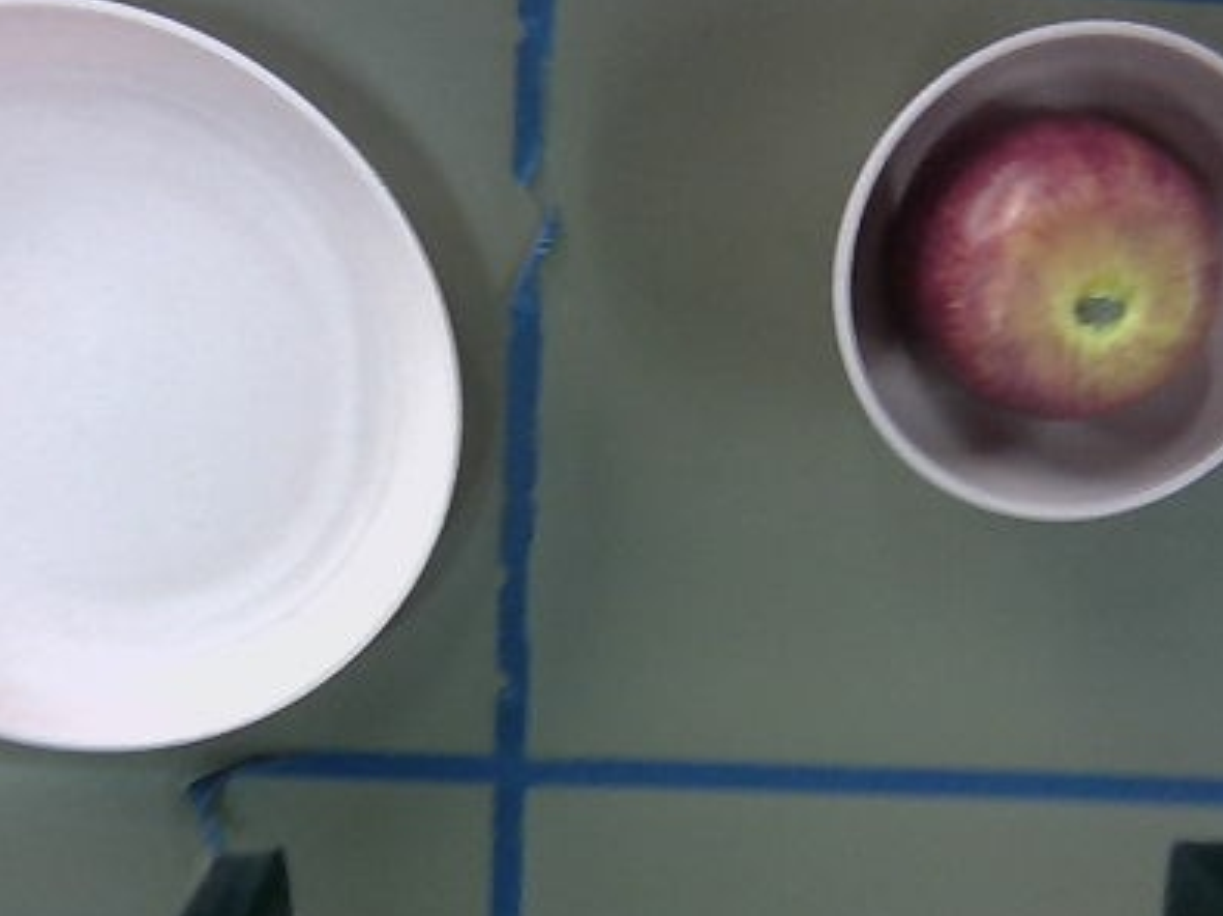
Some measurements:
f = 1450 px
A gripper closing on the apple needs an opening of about 2.9 inches.
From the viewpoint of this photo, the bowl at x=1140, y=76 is 14.1 inches away.
